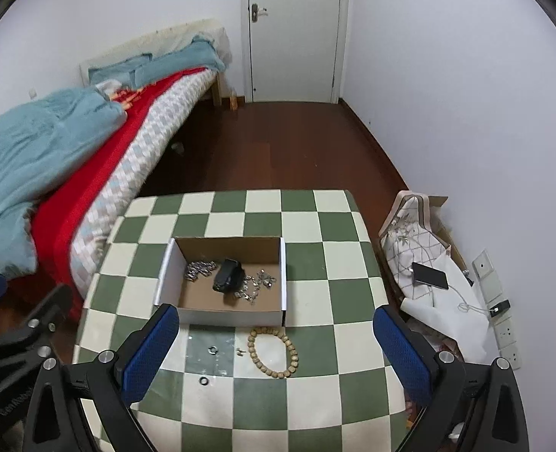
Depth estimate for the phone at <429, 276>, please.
0.639 m.
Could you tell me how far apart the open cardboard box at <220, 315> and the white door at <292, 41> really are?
2.225 m.
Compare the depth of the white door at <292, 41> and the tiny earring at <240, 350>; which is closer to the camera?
The tiny earring.
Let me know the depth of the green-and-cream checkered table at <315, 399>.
0.256 m.
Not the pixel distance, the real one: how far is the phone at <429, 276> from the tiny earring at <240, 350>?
0.647 m.
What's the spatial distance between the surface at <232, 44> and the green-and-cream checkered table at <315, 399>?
2.345 m.
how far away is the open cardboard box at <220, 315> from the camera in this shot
0.290 m.
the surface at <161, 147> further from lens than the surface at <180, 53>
Nope.
